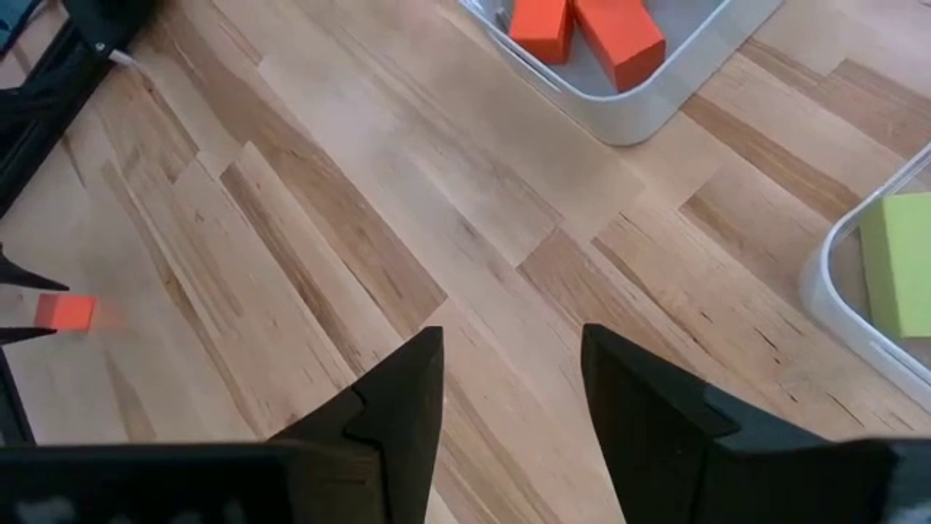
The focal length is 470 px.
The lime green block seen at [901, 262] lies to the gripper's right.
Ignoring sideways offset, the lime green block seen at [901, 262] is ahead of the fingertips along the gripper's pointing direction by 9.1 cm.
